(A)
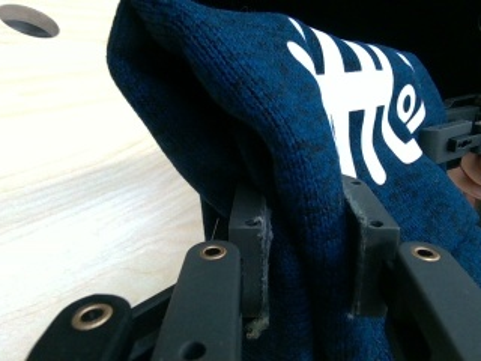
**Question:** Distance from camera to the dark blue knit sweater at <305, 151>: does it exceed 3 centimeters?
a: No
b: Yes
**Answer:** b

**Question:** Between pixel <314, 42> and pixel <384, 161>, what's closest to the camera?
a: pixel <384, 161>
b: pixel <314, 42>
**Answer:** b

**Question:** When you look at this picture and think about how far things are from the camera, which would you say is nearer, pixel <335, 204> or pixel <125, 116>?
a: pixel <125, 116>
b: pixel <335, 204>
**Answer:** b

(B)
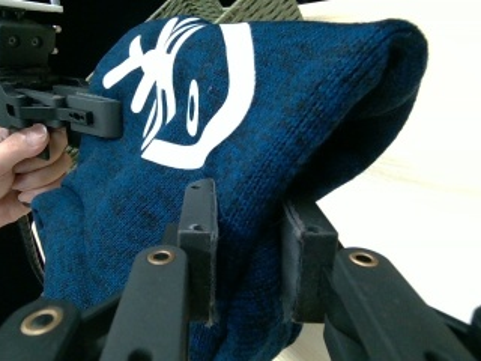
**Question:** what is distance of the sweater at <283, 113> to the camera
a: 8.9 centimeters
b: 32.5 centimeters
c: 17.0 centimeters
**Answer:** a

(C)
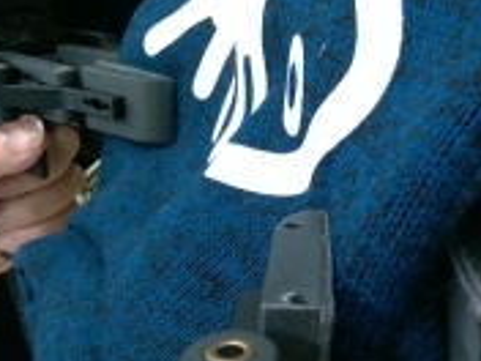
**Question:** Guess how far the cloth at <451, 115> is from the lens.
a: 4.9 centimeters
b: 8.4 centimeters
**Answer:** b

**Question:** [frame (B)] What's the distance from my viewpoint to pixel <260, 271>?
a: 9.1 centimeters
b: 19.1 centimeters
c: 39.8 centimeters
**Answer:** a

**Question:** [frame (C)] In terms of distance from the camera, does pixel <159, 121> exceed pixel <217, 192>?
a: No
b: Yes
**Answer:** b

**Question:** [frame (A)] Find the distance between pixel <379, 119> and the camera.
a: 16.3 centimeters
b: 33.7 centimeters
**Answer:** a

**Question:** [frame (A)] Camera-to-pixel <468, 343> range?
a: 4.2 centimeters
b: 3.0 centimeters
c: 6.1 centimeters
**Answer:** a

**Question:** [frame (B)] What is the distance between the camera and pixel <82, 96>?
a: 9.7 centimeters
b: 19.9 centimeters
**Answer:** b

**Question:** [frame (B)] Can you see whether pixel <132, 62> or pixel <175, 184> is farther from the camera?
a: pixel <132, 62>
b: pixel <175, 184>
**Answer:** a

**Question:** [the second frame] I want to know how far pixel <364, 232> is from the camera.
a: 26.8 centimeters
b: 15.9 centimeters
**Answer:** a

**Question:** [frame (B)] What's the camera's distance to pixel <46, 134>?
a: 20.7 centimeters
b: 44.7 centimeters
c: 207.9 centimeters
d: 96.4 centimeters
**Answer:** a

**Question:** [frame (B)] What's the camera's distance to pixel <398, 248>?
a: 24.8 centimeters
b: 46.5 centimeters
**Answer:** a

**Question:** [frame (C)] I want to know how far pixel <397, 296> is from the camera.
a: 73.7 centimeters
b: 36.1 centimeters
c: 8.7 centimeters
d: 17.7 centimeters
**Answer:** c

